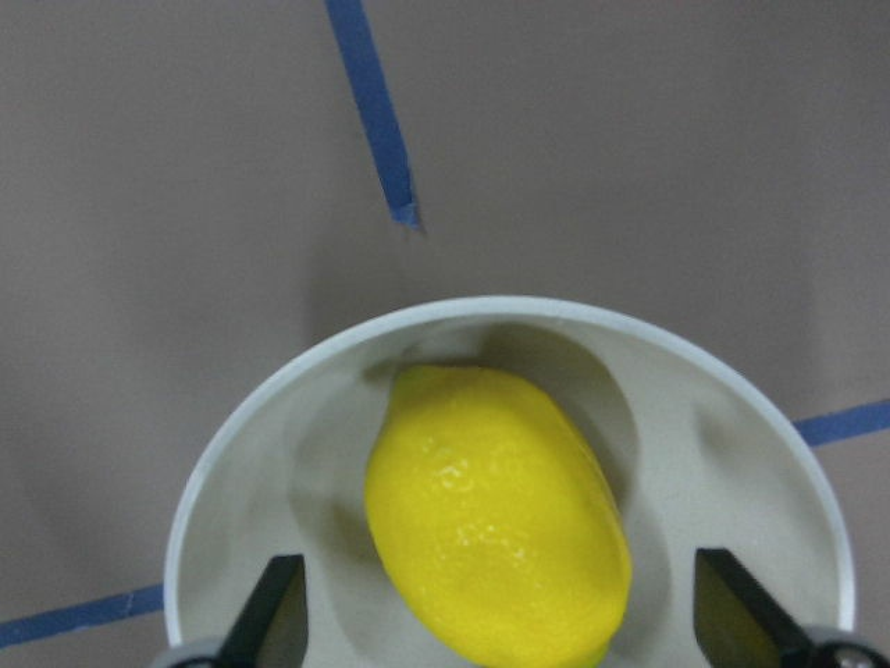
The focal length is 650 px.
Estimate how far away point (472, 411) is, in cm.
15.3
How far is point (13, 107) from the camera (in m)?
0.189
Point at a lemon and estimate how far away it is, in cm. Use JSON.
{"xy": [495, 515], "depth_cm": 14.6}
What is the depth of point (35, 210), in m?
0.196
